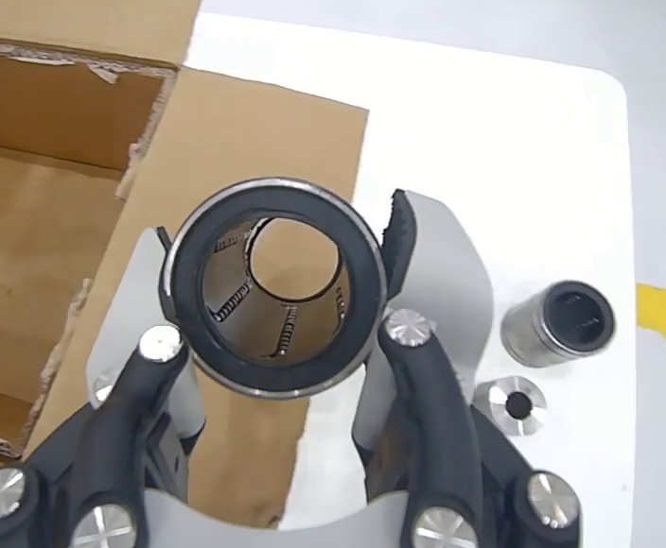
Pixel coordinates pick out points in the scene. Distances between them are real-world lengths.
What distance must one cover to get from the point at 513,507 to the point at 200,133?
236 millimetres

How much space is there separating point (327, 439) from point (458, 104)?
0.336m

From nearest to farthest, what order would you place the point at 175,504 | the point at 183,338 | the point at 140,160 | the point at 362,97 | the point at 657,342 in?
the point at 175,504
the point at 183,338
the point at 140,160
the point at 362,97
the point at 657,342

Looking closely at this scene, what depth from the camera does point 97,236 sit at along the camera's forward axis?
0.387m

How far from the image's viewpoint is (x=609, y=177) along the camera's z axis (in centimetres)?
42.0

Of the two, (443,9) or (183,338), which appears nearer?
(183,338)

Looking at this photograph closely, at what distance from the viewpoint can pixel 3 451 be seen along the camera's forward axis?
19.7cm

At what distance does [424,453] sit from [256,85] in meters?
0.244

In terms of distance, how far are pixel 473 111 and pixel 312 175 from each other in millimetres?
270

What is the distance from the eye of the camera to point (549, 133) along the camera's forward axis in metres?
0.435

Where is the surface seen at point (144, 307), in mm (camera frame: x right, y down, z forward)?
(-42, 8, 97)

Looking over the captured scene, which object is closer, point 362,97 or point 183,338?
point 183,338

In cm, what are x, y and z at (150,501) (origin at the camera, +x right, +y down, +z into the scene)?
(-2.7, 3.3, 6.5)

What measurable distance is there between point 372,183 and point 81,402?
0.300 m

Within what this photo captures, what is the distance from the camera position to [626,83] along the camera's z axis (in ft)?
4.144

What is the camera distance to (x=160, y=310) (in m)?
0.097

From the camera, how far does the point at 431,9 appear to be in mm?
1351

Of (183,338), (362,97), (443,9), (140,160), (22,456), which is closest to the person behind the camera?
(183,338)

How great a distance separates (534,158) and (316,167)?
274 millimetres

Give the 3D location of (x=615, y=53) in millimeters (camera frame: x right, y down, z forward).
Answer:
(840, -652, 1306)

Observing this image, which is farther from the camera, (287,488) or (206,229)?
(287,488)

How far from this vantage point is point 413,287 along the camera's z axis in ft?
0.297

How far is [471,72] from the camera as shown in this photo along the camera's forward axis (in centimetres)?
45.7
